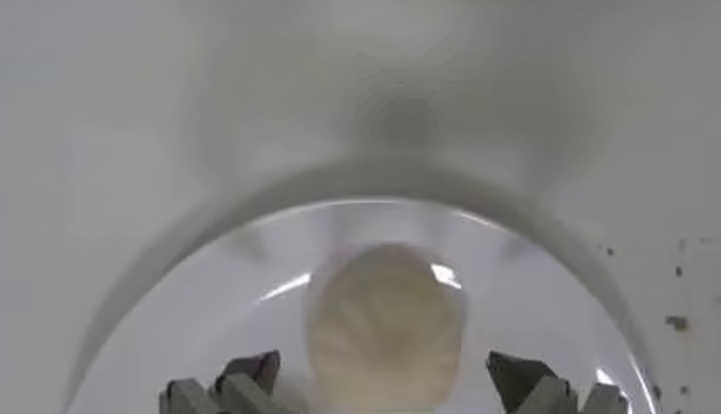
need distance point (x=188, y=374) to point (x=129, y=382)
In meters, please. Return JSON.
Answer:
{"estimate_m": 0.027}
What's the depth to point (x=129, y=382)? In meters, please. Return JSON.
Answer:
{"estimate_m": 0.261}
How far away does point (x=198, y=349) sit from the point where this was shot? In meters, please. Return JSON.
Answer:
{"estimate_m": 0.270}
What's the z-distance of point (x=453, y=279) from the camera? In meters, please. Return JSON.
Answer:
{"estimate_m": 0.283}
what is the distance from camera to point (x=535, y=39) minus the distance to point (x=188, y=374)
In meters, please. Return JSON.
Answer:
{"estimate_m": 0.048}
Estimate how far from the lens point (x=233, y=170) is. In meters, please. Return JSON.
Answer:
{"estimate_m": 0.295}
